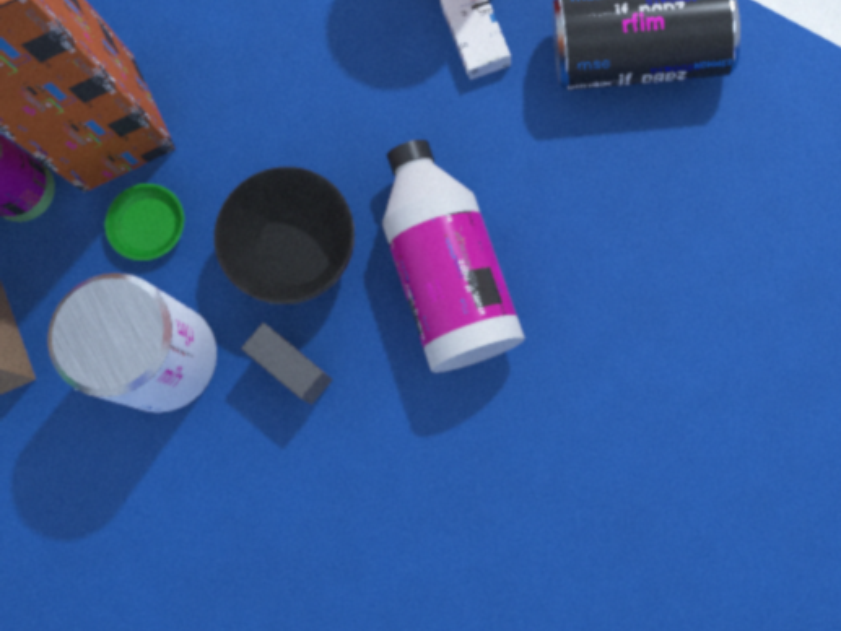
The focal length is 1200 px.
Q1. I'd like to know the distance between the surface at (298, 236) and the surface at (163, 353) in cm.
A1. 15.2 cm

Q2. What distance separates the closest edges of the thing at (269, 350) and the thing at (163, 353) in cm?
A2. 2.5 cm

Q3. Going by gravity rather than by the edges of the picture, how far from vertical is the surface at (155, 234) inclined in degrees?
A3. 90°

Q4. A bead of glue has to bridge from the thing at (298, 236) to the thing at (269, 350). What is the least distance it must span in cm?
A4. 1.4 cm

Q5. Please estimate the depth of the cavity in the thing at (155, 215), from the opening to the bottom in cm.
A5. 0.8 cm

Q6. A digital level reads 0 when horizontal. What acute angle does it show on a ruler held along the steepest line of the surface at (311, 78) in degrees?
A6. 0°

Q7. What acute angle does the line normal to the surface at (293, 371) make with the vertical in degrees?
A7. 0°

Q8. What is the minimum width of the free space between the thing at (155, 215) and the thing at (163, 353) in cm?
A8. 3.0 cm

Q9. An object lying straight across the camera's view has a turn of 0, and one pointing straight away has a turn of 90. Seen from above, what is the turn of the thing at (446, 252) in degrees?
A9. 72°

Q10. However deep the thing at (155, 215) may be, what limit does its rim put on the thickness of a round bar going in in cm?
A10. 5.0 cm

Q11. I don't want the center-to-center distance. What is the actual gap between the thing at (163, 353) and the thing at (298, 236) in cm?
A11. 3.3 cm

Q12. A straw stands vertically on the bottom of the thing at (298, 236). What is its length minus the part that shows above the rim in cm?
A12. 4.0 cm

